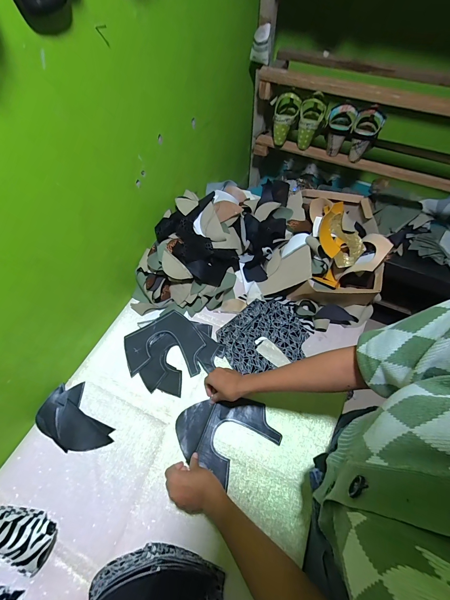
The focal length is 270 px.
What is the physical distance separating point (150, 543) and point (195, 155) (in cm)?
109.8

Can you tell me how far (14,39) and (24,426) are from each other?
2.156 feet

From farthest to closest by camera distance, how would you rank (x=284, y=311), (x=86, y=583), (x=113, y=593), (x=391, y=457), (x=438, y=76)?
(x=438, y=76) > (x=284, y=311) > (x=86, y=583) > (x=113, y=593) > (x=391, y=457)

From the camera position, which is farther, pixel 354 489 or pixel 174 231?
pixel 174 231

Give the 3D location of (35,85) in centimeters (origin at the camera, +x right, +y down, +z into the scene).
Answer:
(-25.2, -28.6, 36.1)

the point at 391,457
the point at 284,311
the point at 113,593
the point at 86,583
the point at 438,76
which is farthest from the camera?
the point at 438,76

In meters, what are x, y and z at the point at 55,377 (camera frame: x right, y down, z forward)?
(-0.386, 0.177, 0.616)

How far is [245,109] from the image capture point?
1.002 m

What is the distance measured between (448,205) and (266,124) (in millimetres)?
802

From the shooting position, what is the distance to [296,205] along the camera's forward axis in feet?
2.647

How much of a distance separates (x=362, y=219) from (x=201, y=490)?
30.46 inches

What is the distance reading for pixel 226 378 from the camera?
0.554 meters

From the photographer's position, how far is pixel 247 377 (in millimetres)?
523

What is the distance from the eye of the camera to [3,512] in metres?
0.494

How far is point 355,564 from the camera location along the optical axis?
223 millimetres

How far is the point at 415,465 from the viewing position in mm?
224

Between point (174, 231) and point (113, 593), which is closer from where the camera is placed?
point (113, 593)

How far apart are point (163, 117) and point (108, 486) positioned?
953mm

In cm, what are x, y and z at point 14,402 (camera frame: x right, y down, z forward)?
(-40.9, 19.8, 52.7)

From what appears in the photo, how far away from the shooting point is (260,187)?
1219 mm

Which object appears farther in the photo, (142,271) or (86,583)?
(142,271)

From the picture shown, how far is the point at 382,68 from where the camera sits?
2.779 feet

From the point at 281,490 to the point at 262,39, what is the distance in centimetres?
117.6
